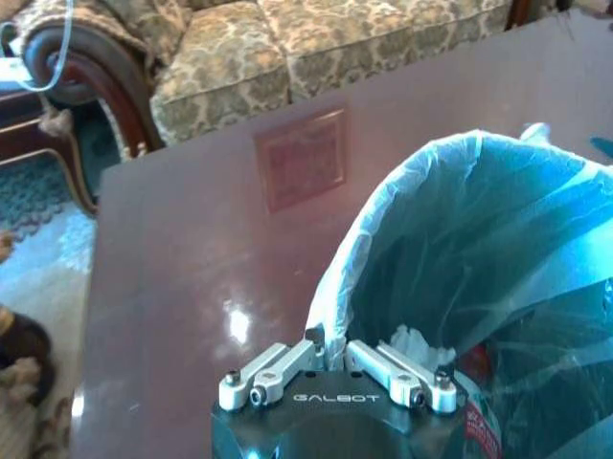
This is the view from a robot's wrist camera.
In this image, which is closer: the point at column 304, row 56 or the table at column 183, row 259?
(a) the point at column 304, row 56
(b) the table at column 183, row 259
b
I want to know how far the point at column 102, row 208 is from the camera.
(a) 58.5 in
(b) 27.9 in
b
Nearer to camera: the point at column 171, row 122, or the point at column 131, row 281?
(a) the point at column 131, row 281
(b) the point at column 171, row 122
a
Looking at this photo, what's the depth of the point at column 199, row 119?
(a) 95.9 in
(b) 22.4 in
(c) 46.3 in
c
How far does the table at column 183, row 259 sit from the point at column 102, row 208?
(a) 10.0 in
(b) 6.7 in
a
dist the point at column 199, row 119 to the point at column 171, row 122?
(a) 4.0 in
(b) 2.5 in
a
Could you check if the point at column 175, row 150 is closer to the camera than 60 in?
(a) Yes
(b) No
a
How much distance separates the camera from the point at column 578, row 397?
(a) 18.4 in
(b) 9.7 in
b
